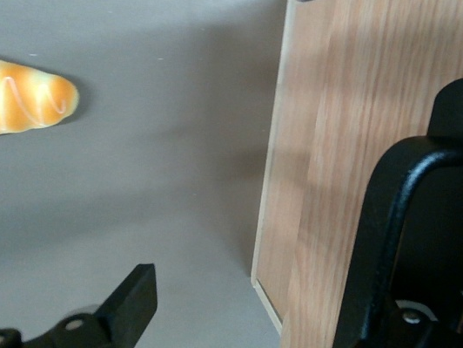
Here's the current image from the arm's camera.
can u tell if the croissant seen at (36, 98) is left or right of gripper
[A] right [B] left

B

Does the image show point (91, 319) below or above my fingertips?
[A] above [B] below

B

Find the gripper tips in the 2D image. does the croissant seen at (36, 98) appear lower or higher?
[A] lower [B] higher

B

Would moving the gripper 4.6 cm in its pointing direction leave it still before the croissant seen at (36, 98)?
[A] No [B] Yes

B

